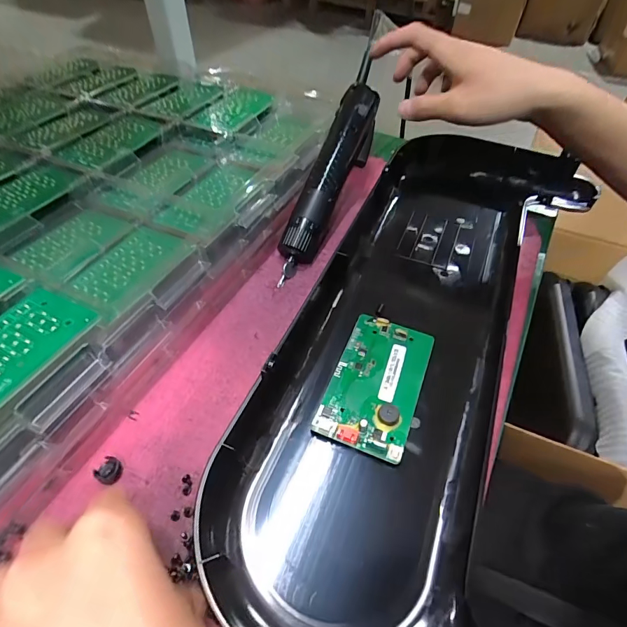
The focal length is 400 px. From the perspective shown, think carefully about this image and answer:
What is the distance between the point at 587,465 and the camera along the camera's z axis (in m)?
0.493

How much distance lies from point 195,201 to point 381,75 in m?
0.232

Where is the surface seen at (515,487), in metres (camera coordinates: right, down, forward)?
(0.235, 0.202, 0.469)

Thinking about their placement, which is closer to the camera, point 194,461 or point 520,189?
point 194,461

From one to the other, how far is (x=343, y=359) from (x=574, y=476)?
0.399 metres

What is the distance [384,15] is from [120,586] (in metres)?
0.485

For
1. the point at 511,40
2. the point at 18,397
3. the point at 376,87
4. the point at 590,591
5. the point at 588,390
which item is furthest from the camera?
the point at 511,40

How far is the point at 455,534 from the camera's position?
0.227m

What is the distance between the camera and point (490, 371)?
0.290 metres

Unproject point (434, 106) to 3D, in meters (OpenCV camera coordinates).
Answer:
(0.102, -0.175, 0.341)

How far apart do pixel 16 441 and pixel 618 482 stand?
606 mm

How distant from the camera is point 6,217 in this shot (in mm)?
330

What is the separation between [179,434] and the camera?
0.267 m

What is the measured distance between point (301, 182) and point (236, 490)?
28.5 centimetres

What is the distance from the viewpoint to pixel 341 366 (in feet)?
0.962

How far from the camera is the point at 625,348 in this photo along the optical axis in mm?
672

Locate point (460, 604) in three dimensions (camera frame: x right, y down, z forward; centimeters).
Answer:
(7.5, 14.9, 20.7)

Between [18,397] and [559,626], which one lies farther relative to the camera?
[559,626]

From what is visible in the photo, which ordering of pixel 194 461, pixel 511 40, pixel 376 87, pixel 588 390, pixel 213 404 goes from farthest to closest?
pixel 511 40 → pixel 588 390 → pixel 376 87 → pixel 213 404 → pixel 194 461

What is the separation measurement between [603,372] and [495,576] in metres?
0.428

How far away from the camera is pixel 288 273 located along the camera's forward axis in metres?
0.363

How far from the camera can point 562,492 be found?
17.94 inches

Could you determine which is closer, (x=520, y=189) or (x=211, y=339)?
(x=211, y=339)
